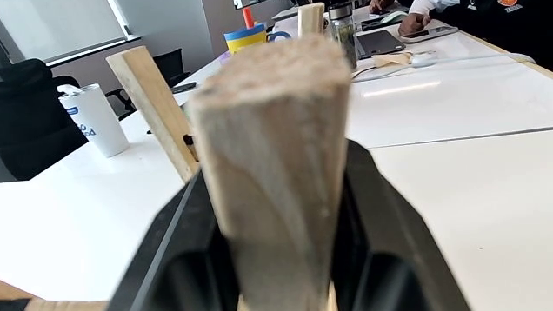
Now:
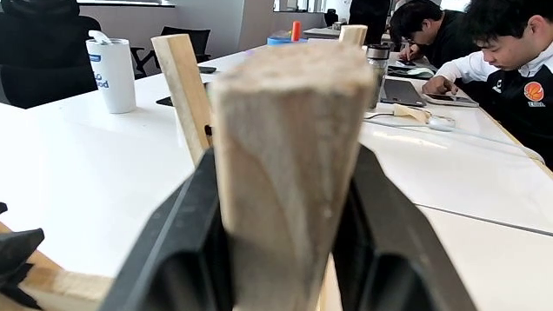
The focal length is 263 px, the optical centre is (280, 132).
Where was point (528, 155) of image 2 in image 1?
[516, 60]
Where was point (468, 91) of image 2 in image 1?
[445, 19]
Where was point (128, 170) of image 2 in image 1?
[135, 204]
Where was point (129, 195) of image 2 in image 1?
[141, 226]
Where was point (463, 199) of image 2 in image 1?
[460, 124]
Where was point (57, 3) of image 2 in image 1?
[29, 73]
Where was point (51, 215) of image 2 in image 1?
[75, 268]
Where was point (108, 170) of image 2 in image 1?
[116, 210]
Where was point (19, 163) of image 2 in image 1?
[35, 231]
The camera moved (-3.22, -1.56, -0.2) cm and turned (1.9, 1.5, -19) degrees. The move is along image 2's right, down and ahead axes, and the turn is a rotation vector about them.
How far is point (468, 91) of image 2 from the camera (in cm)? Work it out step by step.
In image 1: (445, 19)
Lens distortion: small
Without the rotation = (445, 19) rotated by (-1.9, -1.5, 19) degrees = (460, 88)
Shift in x = 460 - 468 = -8 px, too small to triangulate
Depth by eye ≈ 104.6 cm
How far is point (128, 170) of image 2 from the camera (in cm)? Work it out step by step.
In image 1: (135, 204)
Lens distortion: small
Without the rotation = (135, 204) rotated by (-1.9, -1.5, 19) degrees = (108, 161)
Shift in x = 108 - 128 = -20 px
Pixels from centre = 108 - 280 = -172 px
Depth = (focal length × move right - pixels from centre × move ahead) / shift = (263 × (-3.22) - (-172) × (-0.2)) / (-20) = (-846.86 - 34.4) / (-20) = -881.26 / (-20) = 44.1 cm
